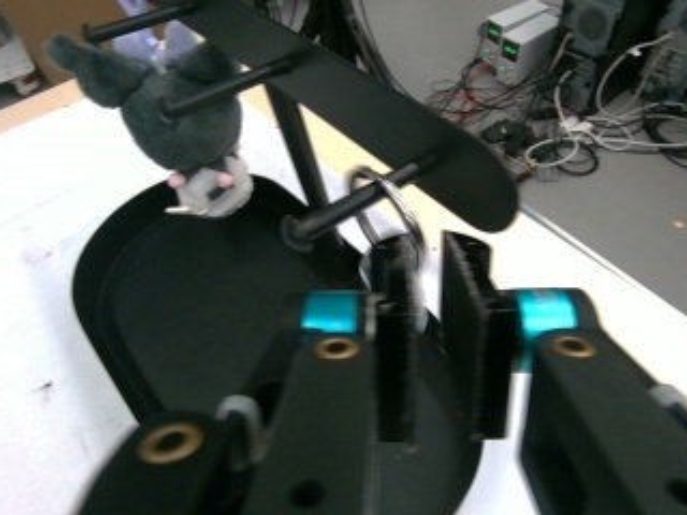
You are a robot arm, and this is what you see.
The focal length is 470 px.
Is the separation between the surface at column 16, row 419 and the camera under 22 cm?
no

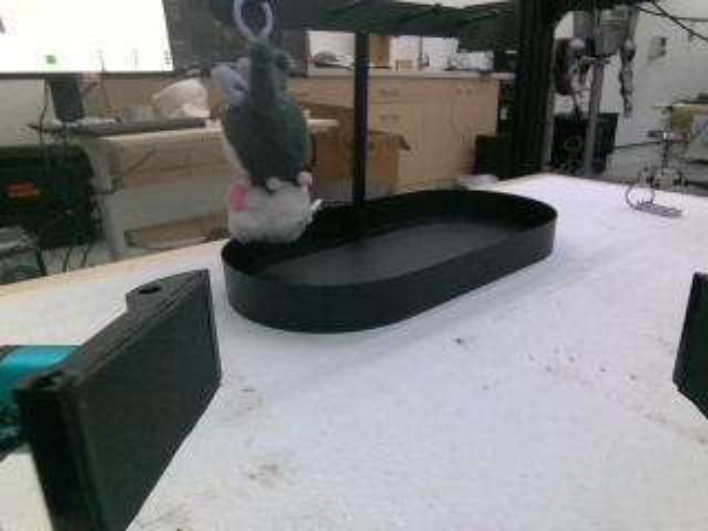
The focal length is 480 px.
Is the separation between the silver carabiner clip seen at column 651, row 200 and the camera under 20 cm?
no

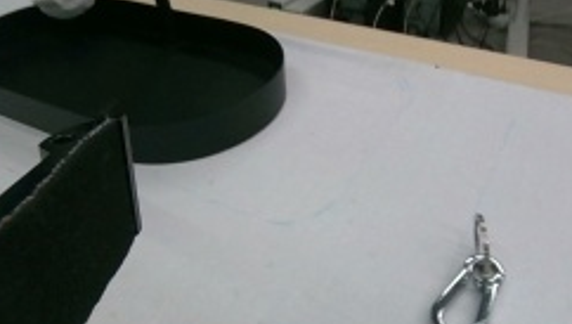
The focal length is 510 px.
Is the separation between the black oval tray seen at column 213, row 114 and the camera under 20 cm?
no

